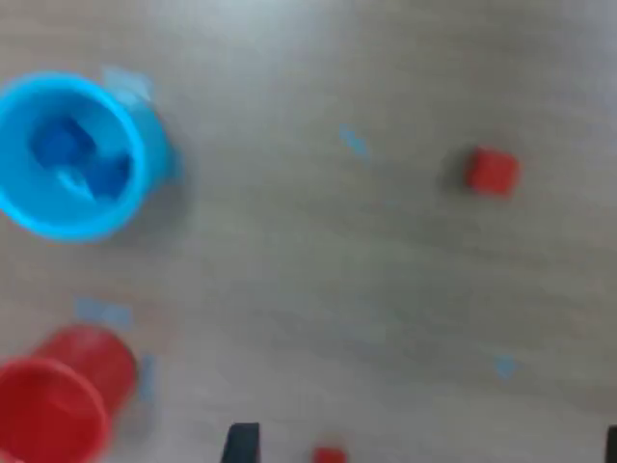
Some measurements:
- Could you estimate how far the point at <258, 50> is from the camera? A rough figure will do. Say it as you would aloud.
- three hundred ninety-one millimetres
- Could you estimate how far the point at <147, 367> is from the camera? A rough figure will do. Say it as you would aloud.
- four hundred sixty-three millimetres
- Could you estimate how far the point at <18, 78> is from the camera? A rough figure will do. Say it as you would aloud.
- four hundred six millimetres
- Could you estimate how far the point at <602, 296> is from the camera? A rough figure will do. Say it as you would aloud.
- four hundred twenty-three millimetres
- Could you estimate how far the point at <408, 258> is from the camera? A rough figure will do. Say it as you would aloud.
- four hundred twenty-four millimetres
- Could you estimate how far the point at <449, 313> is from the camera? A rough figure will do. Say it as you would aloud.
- four hundred thirty-four millimetres
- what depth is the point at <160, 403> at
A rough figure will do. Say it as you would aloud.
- four hundred seventy-one millimetres
